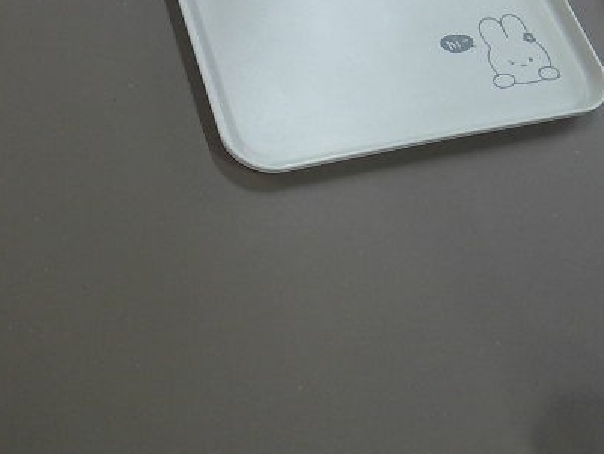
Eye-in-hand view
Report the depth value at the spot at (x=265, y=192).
44.7 cm
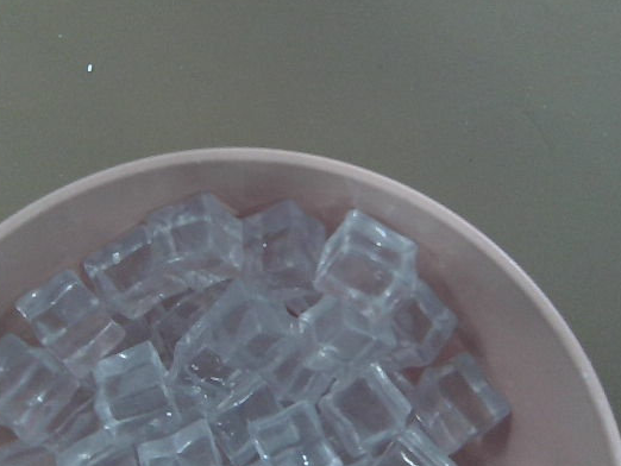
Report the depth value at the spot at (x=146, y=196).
15.7 cm
